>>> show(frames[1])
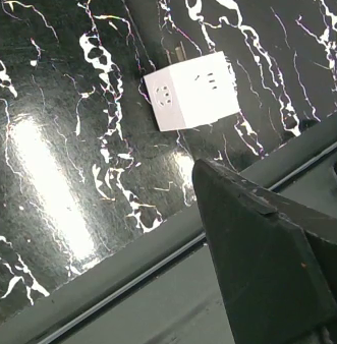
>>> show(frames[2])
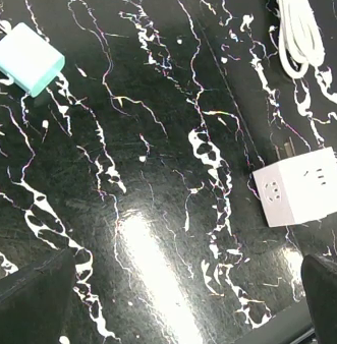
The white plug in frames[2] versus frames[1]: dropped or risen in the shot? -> dropped
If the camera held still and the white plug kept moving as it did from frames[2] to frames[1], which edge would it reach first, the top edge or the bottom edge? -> the top edge
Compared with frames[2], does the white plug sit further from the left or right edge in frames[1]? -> right
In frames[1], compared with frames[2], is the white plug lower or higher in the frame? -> higher
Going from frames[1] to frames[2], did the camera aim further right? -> no
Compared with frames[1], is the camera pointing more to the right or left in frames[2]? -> left
